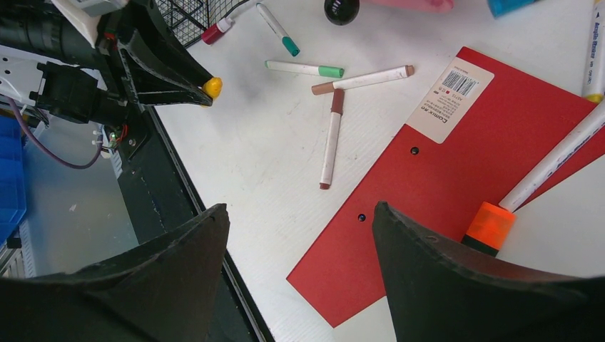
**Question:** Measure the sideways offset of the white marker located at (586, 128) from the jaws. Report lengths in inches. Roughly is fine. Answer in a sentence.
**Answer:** The arm's lateral step to align the jaws with the white marker located at (586, 128) is 9 inches right.

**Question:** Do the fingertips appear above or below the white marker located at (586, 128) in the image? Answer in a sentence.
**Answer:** In the image, the fingertips are below the white marker located at (586, 128).

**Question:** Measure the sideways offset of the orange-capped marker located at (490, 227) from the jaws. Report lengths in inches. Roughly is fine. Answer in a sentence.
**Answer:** The arm's lateral step to align the jaws with the orange-capped marker located at (490, 227) is 6 inches right.

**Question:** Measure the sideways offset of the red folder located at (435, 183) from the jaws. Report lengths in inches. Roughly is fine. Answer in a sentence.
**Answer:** The arm's lateral step to align the jaws with the red folder located at (435, 183) is 5 inches right.

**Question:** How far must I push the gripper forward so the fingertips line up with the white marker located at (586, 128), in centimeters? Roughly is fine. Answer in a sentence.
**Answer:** To be level with the white marker located at (586, 128), the gripper must still advance 10 centimeters.

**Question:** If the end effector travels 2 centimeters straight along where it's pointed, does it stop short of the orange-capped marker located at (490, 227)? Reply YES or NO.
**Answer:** YES.

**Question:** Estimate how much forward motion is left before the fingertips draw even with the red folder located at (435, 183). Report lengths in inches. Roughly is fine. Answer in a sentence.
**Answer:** The gripper's remaining advance to be level with the red folder located at (435, 183) is 4 inches.

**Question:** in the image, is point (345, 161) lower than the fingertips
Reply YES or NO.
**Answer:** NO.

